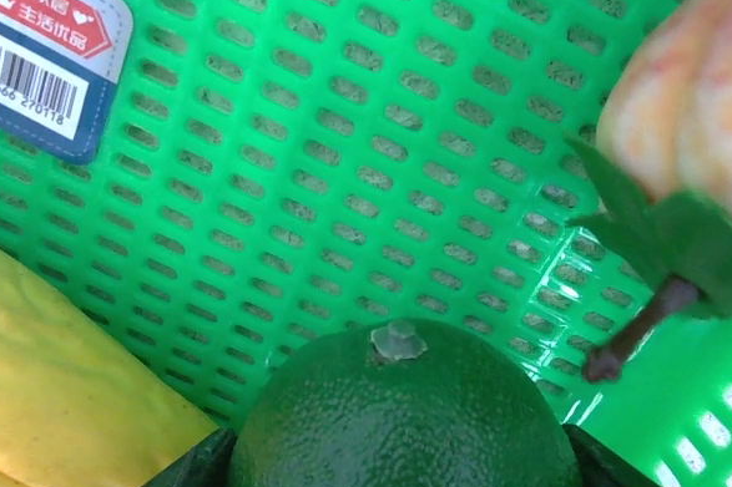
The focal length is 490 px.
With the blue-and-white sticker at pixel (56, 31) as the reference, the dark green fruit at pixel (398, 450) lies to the right in the picture.
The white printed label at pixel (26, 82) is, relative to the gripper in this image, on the left.
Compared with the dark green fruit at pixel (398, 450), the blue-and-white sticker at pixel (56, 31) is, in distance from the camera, farther.
